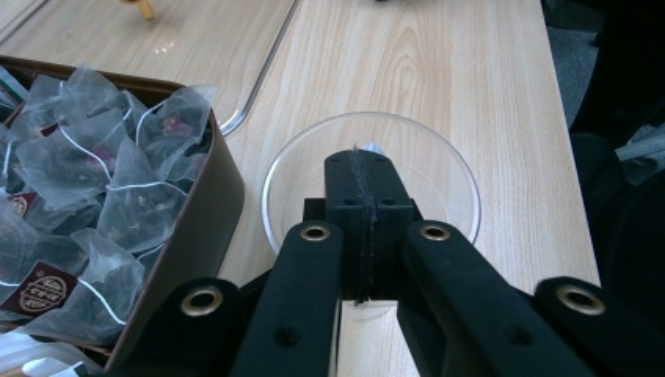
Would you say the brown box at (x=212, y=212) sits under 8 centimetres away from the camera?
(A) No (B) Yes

A

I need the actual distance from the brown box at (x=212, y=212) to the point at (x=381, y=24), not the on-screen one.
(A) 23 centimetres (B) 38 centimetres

A

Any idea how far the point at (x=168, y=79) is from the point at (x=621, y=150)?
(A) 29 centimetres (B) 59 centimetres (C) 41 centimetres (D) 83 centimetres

C

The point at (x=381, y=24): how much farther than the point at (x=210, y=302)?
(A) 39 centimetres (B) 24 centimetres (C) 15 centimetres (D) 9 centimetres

B

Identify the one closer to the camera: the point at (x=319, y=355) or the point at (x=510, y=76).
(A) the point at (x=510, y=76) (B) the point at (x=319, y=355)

B

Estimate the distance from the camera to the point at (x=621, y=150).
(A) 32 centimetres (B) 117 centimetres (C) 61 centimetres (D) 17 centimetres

A

